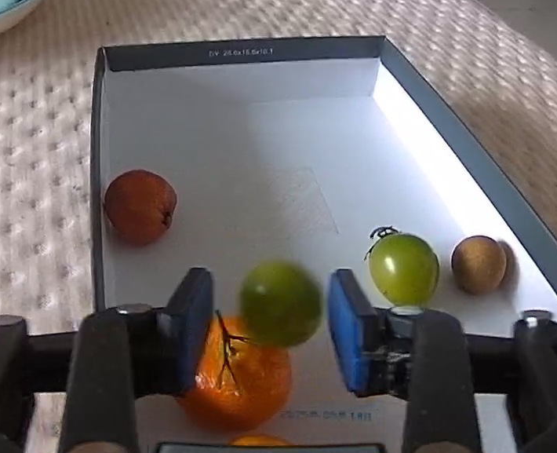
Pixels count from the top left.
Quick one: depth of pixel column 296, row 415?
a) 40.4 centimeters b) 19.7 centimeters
b
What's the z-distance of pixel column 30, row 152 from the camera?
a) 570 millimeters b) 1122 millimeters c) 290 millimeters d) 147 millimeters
c
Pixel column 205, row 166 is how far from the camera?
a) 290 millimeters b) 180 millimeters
a
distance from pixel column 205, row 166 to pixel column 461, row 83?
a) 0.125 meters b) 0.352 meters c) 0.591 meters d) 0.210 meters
d
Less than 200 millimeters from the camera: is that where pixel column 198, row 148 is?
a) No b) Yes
a
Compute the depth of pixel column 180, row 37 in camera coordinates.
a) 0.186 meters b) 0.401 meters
b
